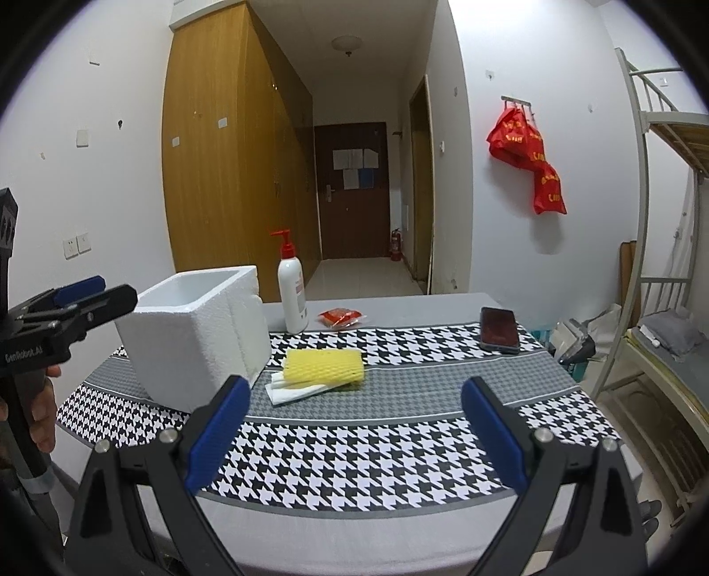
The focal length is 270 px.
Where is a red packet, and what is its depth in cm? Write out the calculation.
Position in the image: (341, 318)
Opposite edges: (318, 318), (359, 318)
Size in pixels = 359 − 318 = 41 px
Real size ≈ 8.7 cm
Depth = focal length × real size ÷ size in pixels = 270 × 8.7 ÷ 41 = 57.3 cm
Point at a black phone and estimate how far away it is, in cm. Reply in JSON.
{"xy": [499, 329], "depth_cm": 45.9}
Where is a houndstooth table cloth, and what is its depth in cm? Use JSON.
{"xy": [375, 446], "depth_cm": 27.2}
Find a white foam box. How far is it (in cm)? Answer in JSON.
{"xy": [196, 327], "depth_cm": 25.1}
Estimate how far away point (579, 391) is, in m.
0.287
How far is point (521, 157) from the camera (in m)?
1.041
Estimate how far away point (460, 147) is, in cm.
128.0
